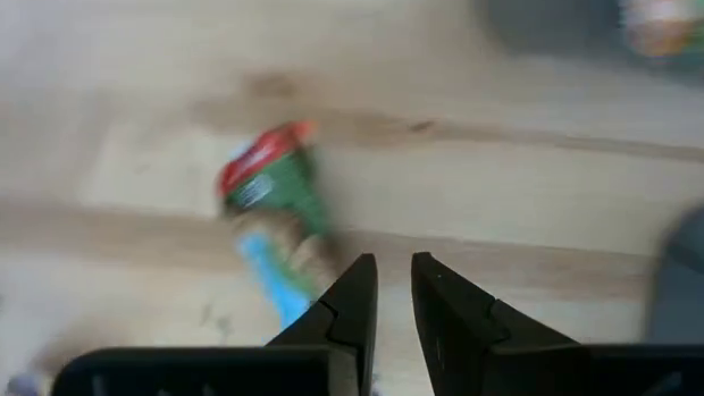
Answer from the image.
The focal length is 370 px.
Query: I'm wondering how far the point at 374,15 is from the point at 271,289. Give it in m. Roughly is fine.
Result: Looks like 0.11 m.
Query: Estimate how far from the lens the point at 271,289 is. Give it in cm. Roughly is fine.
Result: Approximately 15 cm.
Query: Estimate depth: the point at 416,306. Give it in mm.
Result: Approximately 100 mm.
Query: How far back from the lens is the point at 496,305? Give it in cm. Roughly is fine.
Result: 7 cm, roughly.
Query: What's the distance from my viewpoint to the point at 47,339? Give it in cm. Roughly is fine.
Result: Estimated at 18 cm.
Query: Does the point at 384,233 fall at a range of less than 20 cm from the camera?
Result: yes
